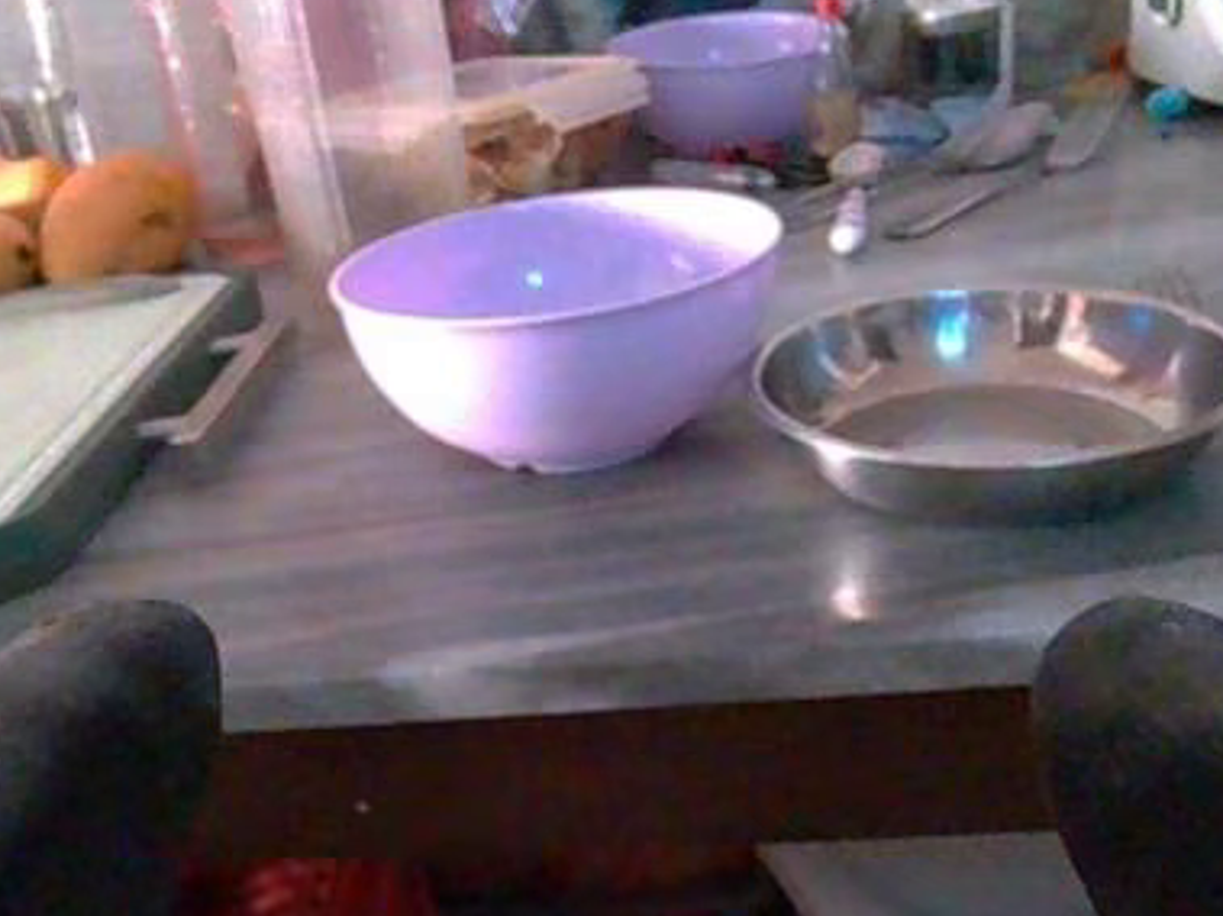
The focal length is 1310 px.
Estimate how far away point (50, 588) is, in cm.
38.6
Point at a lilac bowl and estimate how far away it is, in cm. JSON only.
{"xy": [546, 333], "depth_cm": 34.8}
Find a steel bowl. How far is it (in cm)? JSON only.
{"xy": [998, 404], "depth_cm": 39.3}
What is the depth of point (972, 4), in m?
0.758
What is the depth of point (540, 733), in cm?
32.6
